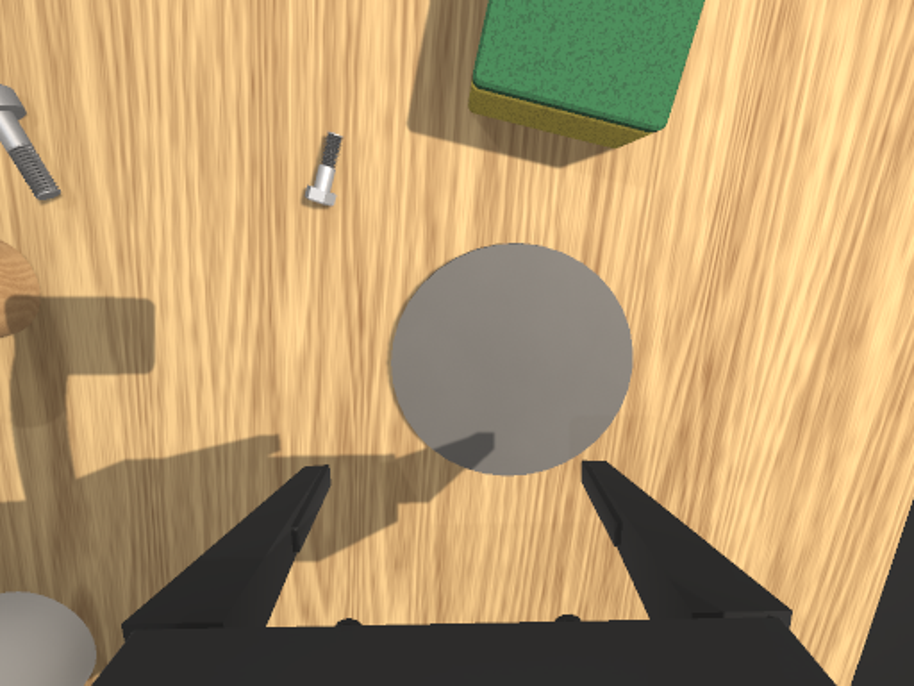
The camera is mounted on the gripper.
> Gripper fingertips — closer to the bolt at (24, 147) or pixel (797, 383)?
pixel (797, 383)
> how far away is pixel (97, 149) from the camera in this shot
17.8 cm
> How far left or right, up or down, and forward or back must the fingertips move to reach the bolt at (325, 174)?
left 4.5 cm; up 8.9 cm; forward 4.8 cm
> So is pixel (47, 549) closer to the fingertips, or the coaster at (511, 359)?
the coaster at (511, 359)
